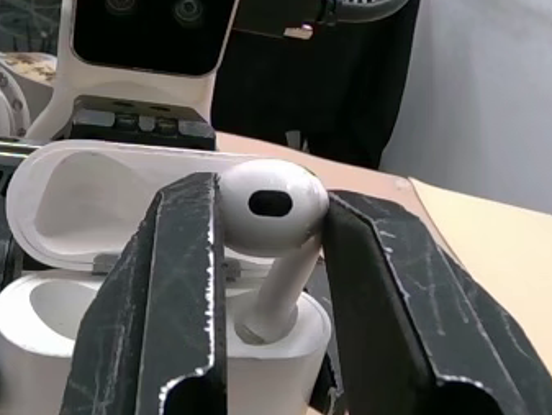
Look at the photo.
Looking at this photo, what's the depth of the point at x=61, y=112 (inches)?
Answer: Depth: 6.8 in.
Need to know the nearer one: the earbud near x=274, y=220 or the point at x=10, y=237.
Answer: The earbud near x=274, y=220, it seems.
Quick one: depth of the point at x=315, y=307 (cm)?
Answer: 11.6 cm, roughly.
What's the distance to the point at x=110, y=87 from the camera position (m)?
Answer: Approximately 0.168 m.
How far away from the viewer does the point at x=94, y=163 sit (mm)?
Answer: The depth is 132 mm.
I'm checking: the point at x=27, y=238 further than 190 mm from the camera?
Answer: No
